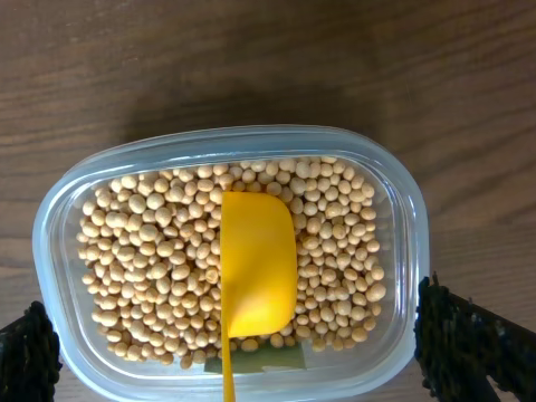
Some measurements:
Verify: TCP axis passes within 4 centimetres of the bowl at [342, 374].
No.
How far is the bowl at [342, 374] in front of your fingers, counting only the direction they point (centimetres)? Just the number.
4.6
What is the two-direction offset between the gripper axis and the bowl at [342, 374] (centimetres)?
right 5.4, then down 7.1
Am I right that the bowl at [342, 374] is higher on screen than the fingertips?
No.
